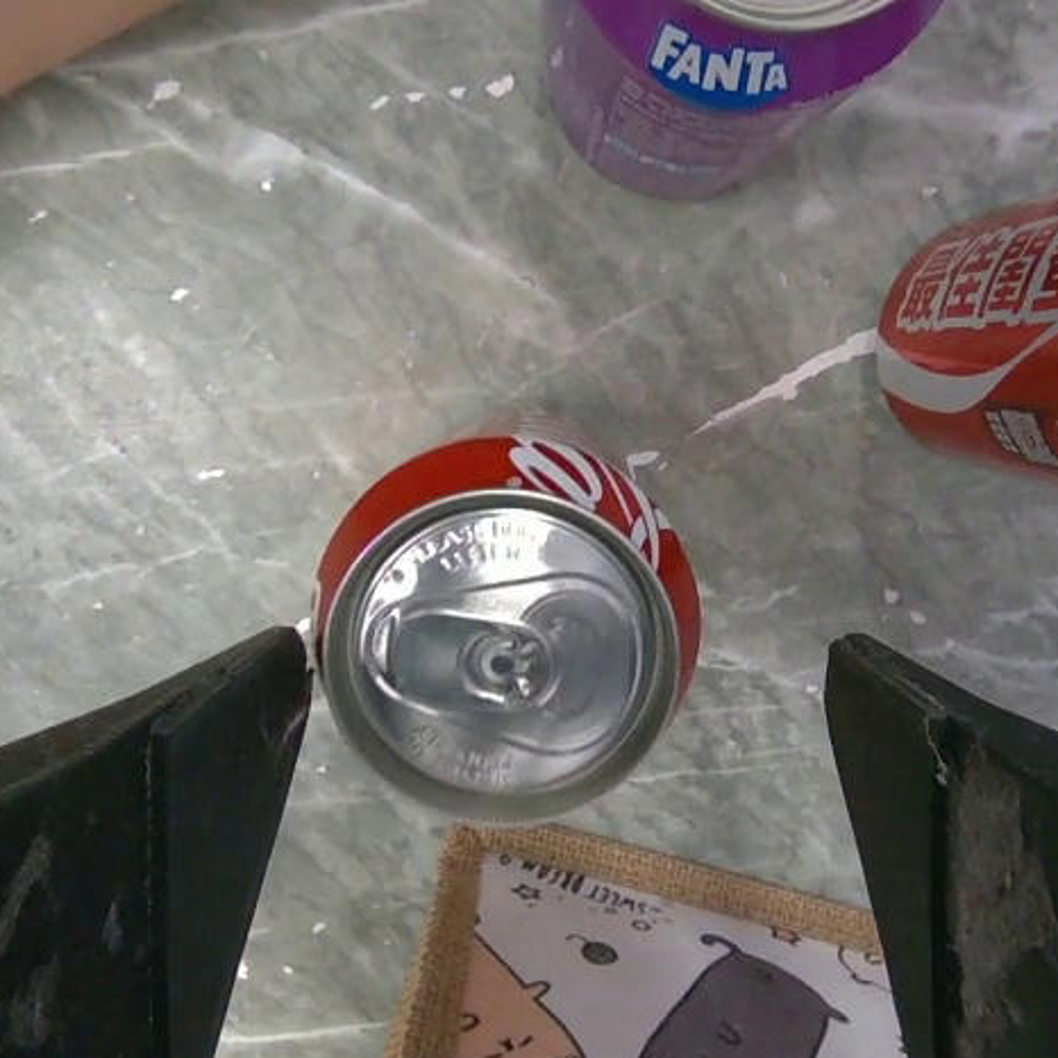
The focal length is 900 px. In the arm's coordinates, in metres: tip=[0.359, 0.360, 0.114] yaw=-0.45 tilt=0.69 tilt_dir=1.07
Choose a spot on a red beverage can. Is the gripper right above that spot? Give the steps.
Red beverage can: at (505, 648)
Going straight down, the gripper lands at: (582, 639)
Offset right in the picture ~ -0.012 m
Offset up in the picture ~ 0.003 m
Picture right, in the arm's axes = (cos(yaw), sin(yaw)) = (cos(-0.45), sin(-0.45)) = (0.900, -0.435)
Picture up, in the arm's axes = (-sin(yaw), cos(yaw)) = (0.435, 0.900)
Move = offset right * picture right + offset up * picture up = -0.012 * (0.900, -0.435) + 0.003 * (0.435, 0.900) = (-0.009, 0.008) m
New position = tip + move = (0.359, 0.360) + (-0.009, 0.008) = (0.350, 0.368) m
Distance to move = sqrt((-0.009)**2 + 0.008**2) = 0.012 m
Lined up (within 0.02 m)? 0.012 < 0.02, so yes
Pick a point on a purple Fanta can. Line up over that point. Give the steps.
Purple Fanta can: at (677, 91)
Going straight down, the gripper lands at: (582, 639)
Offset right in the picture ~ 0.014 m
Offset up in the picture ~ 0.086 m
Picture right, in the arm's axes = (cos(yaw), sin(yaw)) = (cos(-0.45), sin(-0.45)) = (0.900, -0.435)
Picture up, in the arm's axes = (-sin(yaw), cos(yaw)) = (0.435, 0.900)
Move = offset right * picture right + offset up * picture up = 0.014 * (0.900, -0.435) + 0.086 * (0.435, 0.900) = (0.050, 0.071) m
New position = tip + move = (0.359, 0.360) + (0.050, 0.071) = (0.409, 0.431) m
Distance to move = sqrt(0.050**2 + 0.071**2) = 0.087 m
Already lined up (within 0.02 m)? 0.087 >= 0.02, so no
